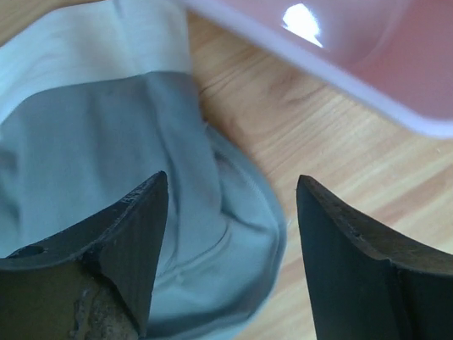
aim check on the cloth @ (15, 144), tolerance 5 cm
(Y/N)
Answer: N
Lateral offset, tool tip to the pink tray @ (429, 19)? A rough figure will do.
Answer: Right: 3 in
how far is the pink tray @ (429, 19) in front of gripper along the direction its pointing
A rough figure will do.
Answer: 2 in
